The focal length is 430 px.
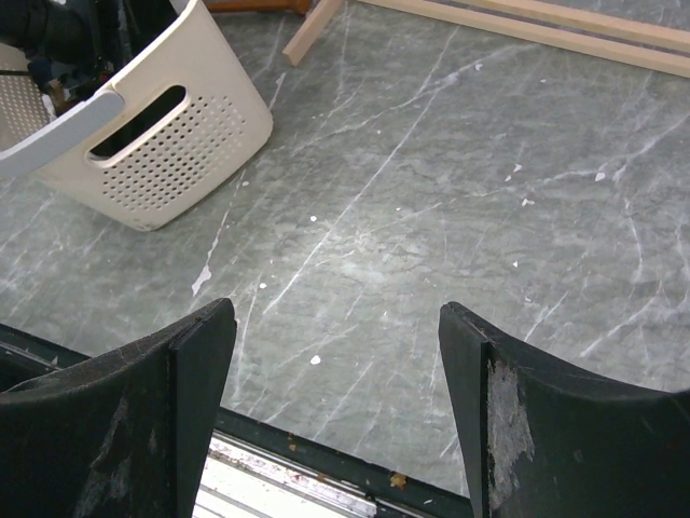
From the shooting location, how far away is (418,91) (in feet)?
1.69

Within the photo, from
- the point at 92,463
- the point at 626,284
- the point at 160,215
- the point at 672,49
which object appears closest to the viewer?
the point at 92,463

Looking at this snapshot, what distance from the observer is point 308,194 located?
0.50 metres

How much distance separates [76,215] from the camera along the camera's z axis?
0.60 metres

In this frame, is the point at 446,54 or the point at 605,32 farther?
the point at 446,54

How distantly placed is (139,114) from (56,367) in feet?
1.10

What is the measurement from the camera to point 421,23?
553 mm

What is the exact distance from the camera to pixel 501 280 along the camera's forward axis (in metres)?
0.41

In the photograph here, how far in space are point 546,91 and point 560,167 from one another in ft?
0.33

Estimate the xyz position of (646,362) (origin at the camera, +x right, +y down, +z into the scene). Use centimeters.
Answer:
(24.6, 8.9, 35.2)

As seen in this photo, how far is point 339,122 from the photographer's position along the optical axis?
1.742ft

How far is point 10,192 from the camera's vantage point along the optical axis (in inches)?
26.04

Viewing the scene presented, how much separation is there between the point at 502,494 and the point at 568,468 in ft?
0.10

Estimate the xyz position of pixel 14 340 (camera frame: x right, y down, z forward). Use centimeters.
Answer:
(-44.6, 11.1, 55.2)

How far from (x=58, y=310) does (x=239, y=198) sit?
0.927 ft

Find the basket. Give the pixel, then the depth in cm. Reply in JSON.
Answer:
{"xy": [183, 140], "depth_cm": 45.2}

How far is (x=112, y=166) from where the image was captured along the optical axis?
42.4cm

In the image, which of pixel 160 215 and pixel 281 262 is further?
pixel 160 215
